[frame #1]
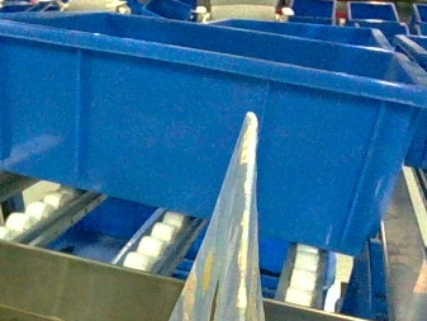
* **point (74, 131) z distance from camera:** 54.9cm
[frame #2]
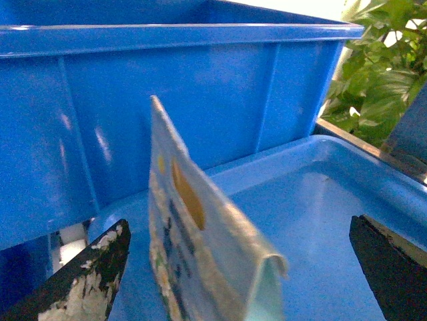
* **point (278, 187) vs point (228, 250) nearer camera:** point (228, 250)
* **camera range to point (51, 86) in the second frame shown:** 17.3cm
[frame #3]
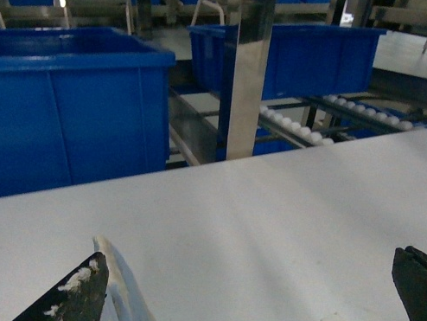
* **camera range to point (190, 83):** 112.3cm
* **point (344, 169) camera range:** 43.9cm
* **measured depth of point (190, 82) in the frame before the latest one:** 23.0cm
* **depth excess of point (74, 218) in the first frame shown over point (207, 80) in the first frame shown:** 12.4cm
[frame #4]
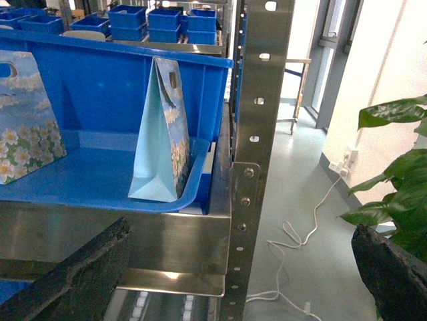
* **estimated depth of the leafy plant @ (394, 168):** 89.1cm
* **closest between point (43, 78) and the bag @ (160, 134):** the bag @ (160, 134)
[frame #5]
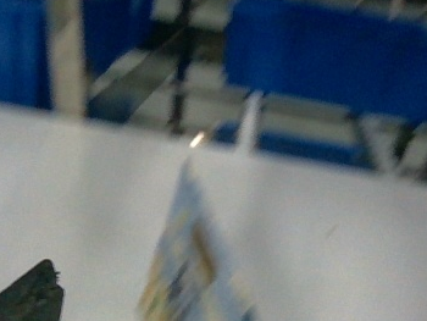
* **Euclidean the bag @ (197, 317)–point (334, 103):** 78.5cm
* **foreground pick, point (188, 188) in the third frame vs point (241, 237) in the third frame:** point (241, 237) in the third frame
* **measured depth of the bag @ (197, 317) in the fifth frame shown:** 30.3cm
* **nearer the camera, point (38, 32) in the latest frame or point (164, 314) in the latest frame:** point (164, 314) in the latest frame
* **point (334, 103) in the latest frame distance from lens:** 101.1cm
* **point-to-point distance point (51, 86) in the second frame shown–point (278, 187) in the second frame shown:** 25.5cm
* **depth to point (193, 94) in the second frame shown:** 23.9cm
